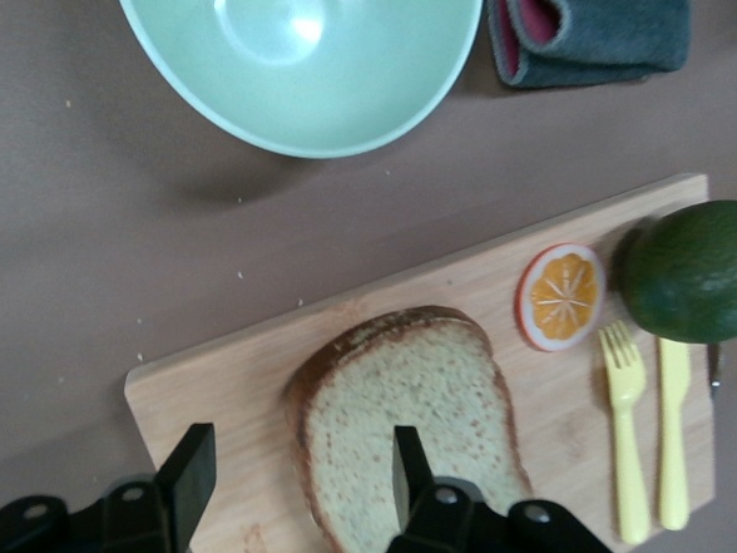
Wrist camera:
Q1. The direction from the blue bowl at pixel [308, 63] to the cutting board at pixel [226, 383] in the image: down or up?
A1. down

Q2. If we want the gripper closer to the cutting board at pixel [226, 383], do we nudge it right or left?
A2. left

